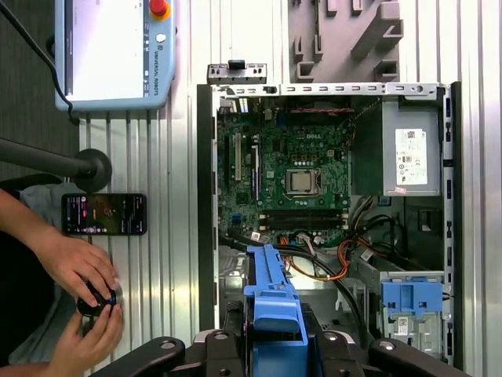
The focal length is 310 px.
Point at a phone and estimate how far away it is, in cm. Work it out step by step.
Position in the image: (104, 214)
Edge pixels: (62, 214), (146, 214)
Size in pixels = 146 - 62 = 84 px
True size: about 16.4 cm
Distance from the camera = focal length * true size / size in pixels = 310 * 16.4 / 84 = 60.5 cm
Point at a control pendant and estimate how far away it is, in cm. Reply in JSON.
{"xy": [113, 46], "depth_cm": 56.6}
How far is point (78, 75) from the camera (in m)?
0.57
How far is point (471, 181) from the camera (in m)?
0.58
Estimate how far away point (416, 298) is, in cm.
41.8
